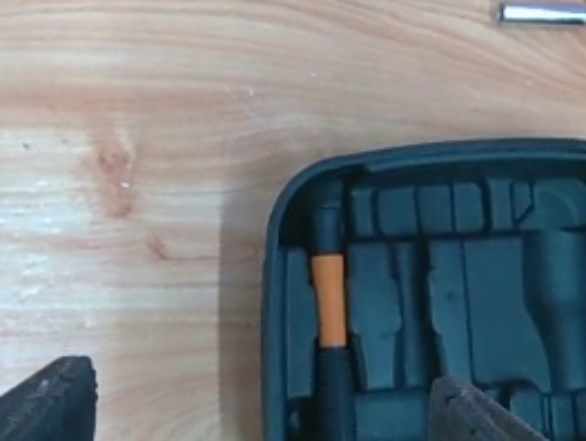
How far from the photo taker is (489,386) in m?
0.314

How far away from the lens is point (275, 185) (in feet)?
1.082

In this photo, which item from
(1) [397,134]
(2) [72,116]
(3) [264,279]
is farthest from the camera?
(1) [397,134]

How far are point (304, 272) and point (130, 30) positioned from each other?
11.3cm

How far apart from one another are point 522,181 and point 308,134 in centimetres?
8.4

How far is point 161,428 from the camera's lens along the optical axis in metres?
0.310

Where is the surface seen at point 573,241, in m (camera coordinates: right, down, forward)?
(0.107, 0.008, 0.334)

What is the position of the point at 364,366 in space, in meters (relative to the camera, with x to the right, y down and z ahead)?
(0.025, 0.051, 0.301)

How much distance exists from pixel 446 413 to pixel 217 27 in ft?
0.763

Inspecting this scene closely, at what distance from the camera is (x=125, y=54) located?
12.83 inches

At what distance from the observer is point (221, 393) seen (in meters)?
0.316

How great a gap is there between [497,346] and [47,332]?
0.163 m

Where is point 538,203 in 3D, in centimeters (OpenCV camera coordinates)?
(9.4, -0.6, 34.0)

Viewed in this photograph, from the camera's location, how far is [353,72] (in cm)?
34.2

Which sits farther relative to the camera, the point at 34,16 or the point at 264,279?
the point at 34,16

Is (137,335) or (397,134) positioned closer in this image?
(137,335)

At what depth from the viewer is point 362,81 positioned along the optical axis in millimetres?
342

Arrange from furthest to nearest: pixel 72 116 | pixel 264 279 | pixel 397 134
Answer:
1. pixel 397 134
2. pixel 72 116
3. pixel 264 279

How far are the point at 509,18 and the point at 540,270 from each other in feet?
0.333

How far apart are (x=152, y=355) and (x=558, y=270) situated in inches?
6.10

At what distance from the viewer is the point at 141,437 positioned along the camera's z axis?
30.8 cm

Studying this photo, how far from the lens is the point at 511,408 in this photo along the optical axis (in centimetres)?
31.0

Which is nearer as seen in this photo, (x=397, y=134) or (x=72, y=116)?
(x=72, y=116)
